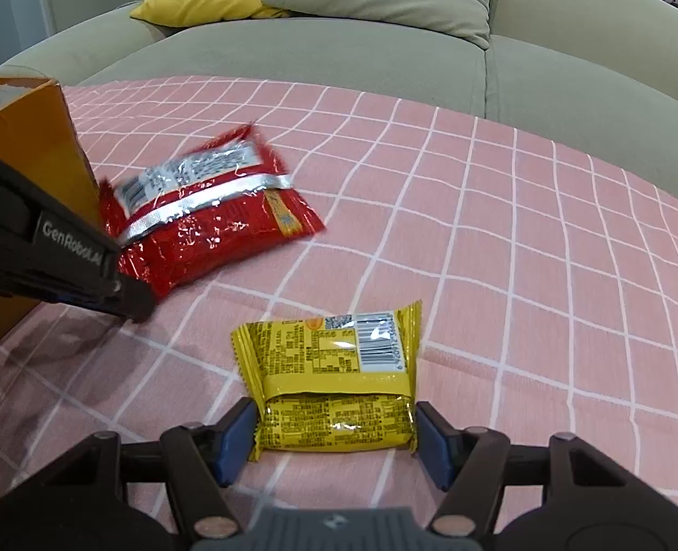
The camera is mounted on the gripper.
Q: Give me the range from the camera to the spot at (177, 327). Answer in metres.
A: 0.184 metres
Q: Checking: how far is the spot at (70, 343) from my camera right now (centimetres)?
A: 17.5 centimetres
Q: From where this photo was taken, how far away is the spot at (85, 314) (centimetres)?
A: 18.8 centimetres
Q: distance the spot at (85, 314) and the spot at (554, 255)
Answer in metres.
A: 0.275 metres
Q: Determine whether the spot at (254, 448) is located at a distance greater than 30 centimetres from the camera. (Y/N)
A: N
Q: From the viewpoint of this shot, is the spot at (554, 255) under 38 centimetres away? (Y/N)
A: Y
